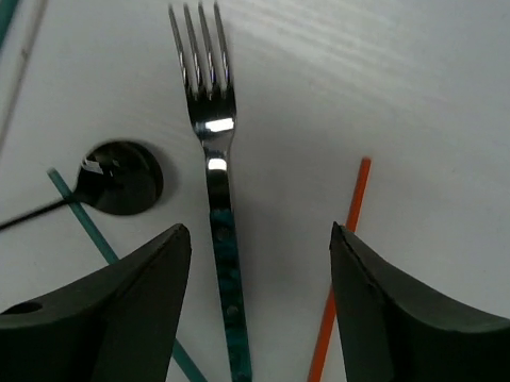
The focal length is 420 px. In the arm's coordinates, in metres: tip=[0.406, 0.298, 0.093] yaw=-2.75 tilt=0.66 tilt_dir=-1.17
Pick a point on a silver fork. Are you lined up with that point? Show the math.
Silver fork: at (215, 193)
Where the gripper would land if lowered vertically: (266, 187)
Gap right in the image ≈ -0.025 m
Gap up in the image ≈ -0.001 m
Image right, in the arm's axes = (cos(yaw), sin(yaw)) = (cos(-2.75), sin(-2.75)) = (-0.924, -0.382)
Image up, in the arm's axes = (-sin(yaw), cos(yaw)) = (0.382, -0.924)
Move = gap right × image right + gap up × image up = -0.025 × (-0.924, -0.382) + (-0.001) × (0.382, -0.924) = (0.023, 0.010) m
Goal = tip + move = (0.406, 0.298) + (0.023, 0.010) = (0.429, 0.308) m
Length of the move = √(0.023² + 0.010²) = 0.025 m
Lined up (within 0.02 m)? 0.025 ≥ 0.02, so no
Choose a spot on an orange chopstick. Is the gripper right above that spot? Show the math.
Orange chopstick: at (319, 360)
Where the gripper would land if lowered vertically: (266, 187)
Gap right in the image ≈ 0.032 m
Gap up in the image ≈ -0.108 m
Image right, in the arm's axes = (cos(yaw), sin(yaw)) = (cos(-2.75), sin(-2.75)) = (-0.924, -0.382)
Image up, in the arm's axes = (-sin(yaw), cos(yaw)) = (0.382, -0.924)
Move = gap right × image right + gap up × image up = 0.032 × (-0.924, -0.382) + (-0.108) × (0.382, -0.924) = (-0.071, 0.088) m
Goal = tip + move = (0.406, 0.298) + (-0.071, 0.088) = (0.335, 0.386) m
Length of the move = √((-0.071)² + 0.088²) = 0.113 m
Lined up (within 0.02 m)? 0.113 ≥ 0.02, so no
